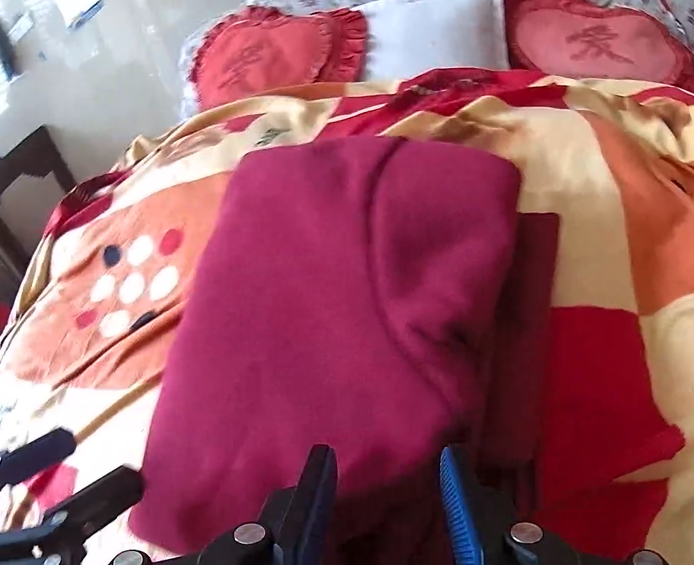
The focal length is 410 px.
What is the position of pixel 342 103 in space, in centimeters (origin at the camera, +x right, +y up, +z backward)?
(-1.2, 24.9, -53.1)

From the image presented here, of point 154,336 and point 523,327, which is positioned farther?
point 154,336

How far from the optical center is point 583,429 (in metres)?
0.162

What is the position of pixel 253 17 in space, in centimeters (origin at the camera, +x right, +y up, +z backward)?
(-23.6, 64.2, -81.8)

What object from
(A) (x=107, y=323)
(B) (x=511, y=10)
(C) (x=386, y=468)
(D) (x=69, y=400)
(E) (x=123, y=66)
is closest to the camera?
(C) (x=386, y=468)

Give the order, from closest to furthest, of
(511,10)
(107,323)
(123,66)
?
1. (107,323)
2. (511,10)
3. (123,66)

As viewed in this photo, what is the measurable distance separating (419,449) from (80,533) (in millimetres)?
137

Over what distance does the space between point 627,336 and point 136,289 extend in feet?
1.353

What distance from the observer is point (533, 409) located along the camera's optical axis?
167 millimetres

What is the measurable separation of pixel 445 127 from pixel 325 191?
154 millimetres

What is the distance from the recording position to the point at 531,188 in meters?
0.262

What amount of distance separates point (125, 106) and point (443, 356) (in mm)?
1686

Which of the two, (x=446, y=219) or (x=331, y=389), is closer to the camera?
(x=331, y=389)

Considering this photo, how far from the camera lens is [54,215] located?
0.551 metres

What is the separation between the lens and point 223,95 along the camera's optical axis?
0.793 metres

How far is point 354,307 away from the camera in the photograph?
17.7 centimetres

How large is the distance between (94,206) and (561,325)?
24.41 inches

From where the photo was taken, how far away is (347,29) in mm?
708

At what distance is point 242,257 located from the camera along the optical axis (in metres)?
0.221

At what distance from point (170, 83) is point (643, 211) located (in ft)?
4.955

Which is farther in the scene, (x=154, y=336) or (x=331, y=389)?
(x=154, y=336)

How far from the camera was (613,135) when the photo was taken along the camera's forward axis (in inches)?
11.16

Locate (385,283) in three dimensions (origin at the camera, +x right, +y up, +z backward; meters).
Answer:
(0.016, 0.000, -0.177)
